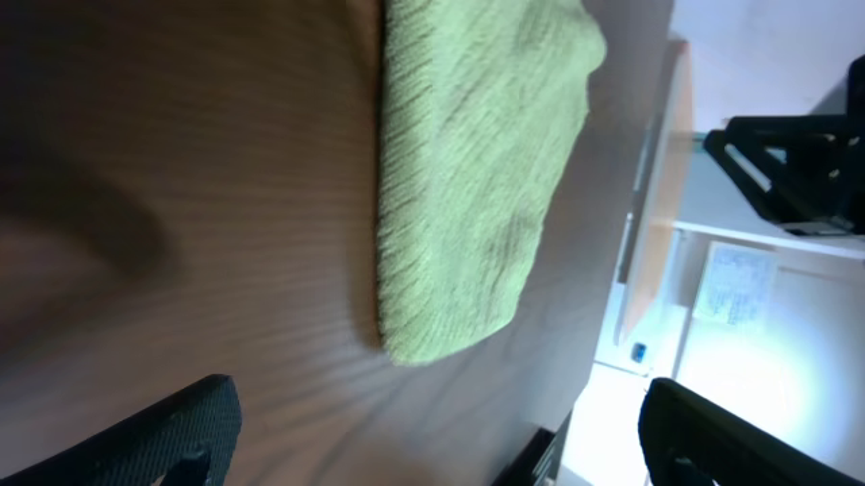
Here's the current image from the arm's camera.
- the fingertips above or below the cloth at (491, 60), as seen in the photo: Below.
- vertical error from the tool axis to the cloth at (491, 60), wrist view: 6 cm up.
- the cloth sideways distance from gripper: 3 cm right.
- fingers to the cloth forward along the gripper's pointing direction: 17 cm.
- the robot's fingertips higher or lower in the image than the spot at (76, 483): Higher.
